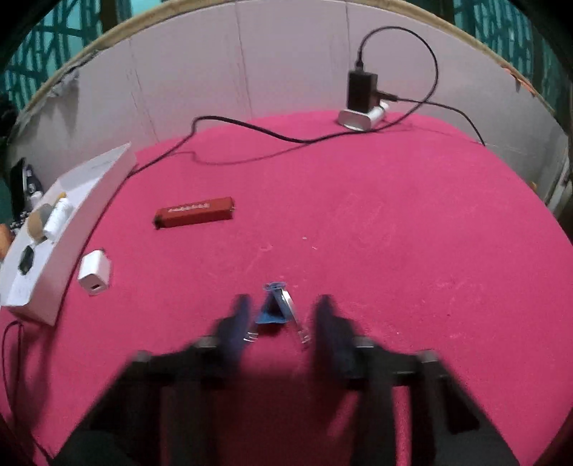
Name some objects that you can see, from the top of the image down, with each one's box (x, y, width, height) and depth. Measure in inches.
1. black power adapter: [347, 68, 33, 46], 10.3 in
2. blue binder clip: [245, 282, 65, 64], 4.5 in

